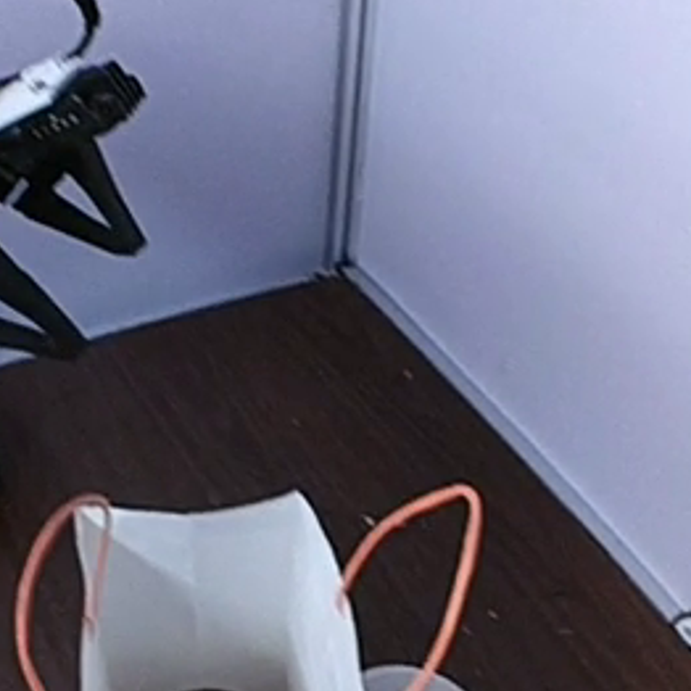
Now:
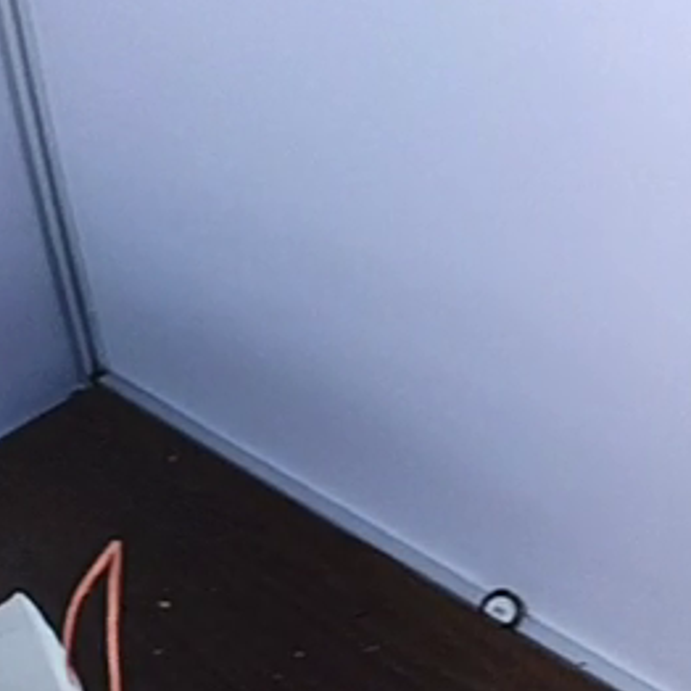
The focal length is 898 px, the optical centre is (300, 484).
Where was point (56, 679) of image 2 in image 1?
[306, 592]
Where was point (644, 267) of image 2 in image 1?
out of view
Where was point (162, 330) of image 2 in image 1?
[431, 244]
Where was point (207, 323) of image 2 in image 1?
[485, 252]
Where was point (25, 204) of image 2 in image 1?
[324, 75]
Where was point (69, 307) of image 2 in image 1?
[336, 190]
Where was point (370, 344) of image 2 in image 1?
[657, 333]
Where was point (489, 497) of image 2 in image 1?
out of view
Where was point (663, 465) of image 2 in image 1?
out of view
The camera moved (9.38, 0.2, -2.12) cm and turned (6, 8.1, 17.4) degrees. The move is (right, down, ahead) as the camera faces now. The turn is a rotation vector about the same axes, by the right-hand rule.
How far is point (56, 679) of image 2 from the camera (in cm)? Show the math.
In image 1: (306, 592)
Lens distortion: too large to triangulate
Estimated depth: about 47.1 cm
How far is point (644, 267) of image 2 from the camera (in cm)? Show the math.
In image 1: out of view, so can't triangulate
Estimated depth: about 52.1 cm
